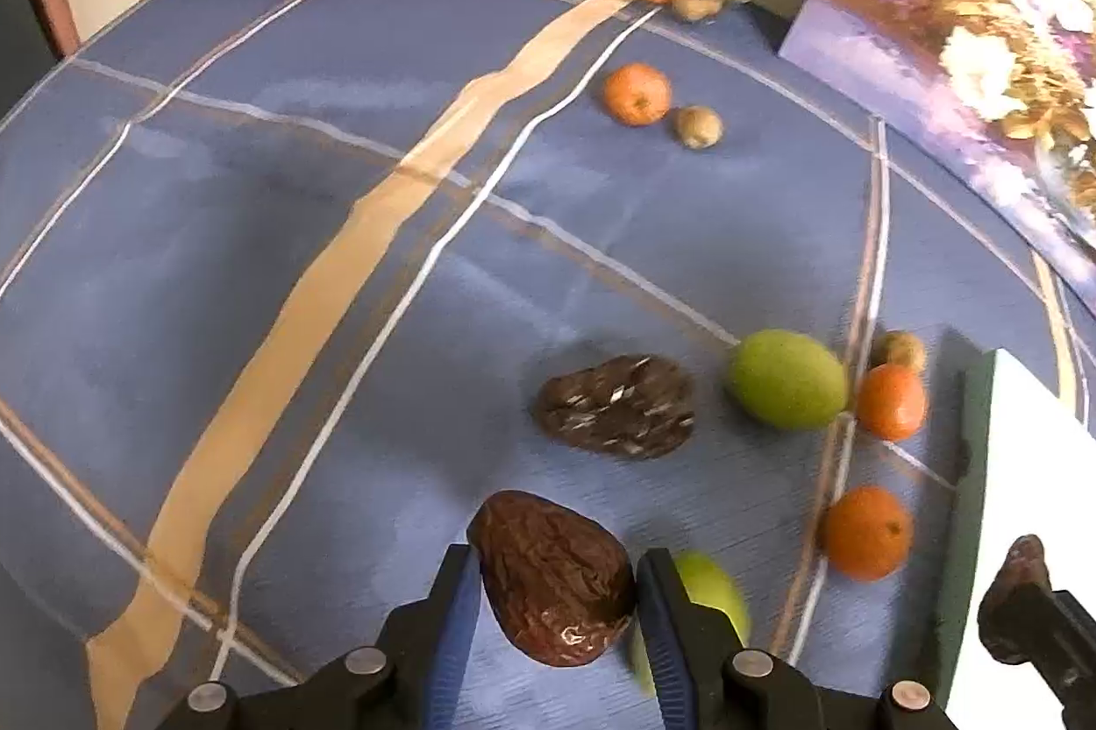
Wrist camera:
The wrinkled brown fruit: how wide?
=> 0.032 m
